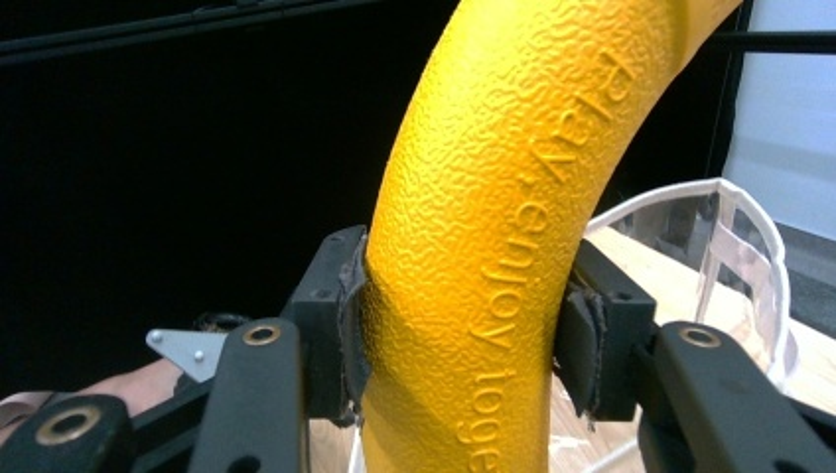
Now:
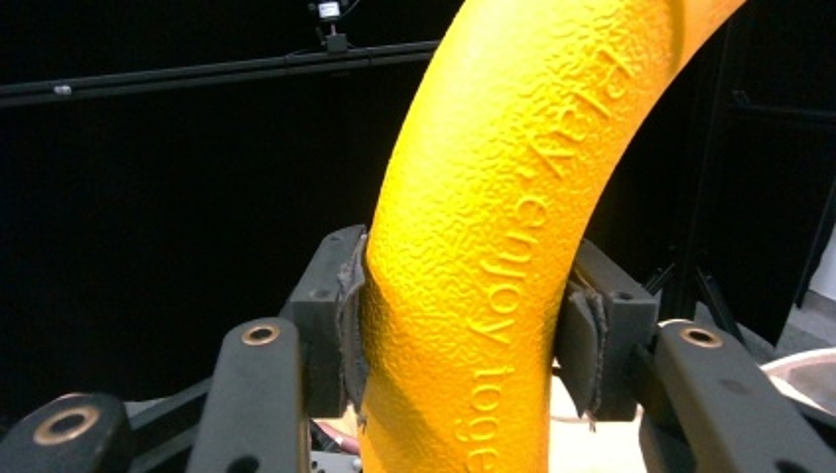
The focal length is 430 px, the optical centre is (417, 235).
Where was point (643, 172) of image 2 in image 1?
hidden
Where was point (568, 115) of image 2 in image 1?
moved
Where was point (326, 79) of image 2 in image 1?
[240, 35]
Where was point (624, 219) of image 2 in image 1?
hidden
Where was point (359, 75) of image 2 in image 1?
[275, 29]
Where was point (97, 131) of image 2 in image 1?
out of view
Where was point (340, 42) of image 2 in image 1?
out of view
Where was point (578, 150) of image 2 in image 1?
moved
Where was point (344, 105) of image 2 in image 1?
[262, 61]
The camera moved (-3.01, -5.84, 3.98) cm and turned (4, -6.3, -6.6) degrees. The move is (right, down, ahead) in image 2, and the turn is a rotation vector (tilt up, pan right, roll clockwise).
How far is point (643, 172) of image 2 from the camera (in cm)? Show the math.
Match in image 1: hidden, so can't triangulate
Estimated depth ≈ 130.4 cm
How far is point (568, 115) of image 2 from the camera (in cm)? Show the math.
Match in image 1: it moved, so can't triangulate
Estimated depth ≈ 7.0 cm
